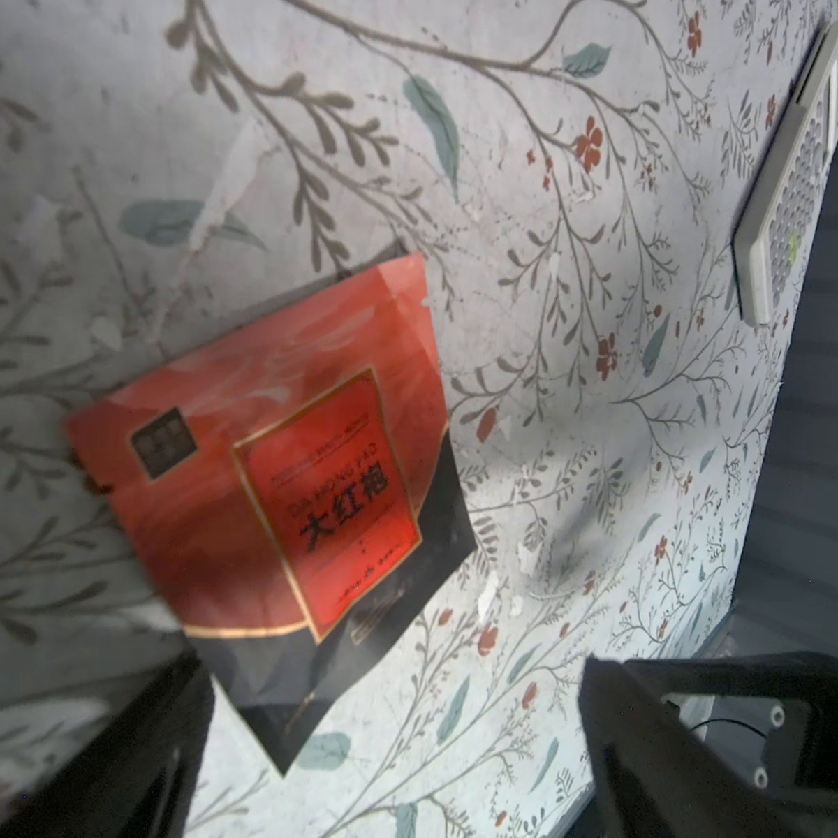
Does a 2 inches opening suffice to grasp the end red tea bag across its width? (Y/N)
N

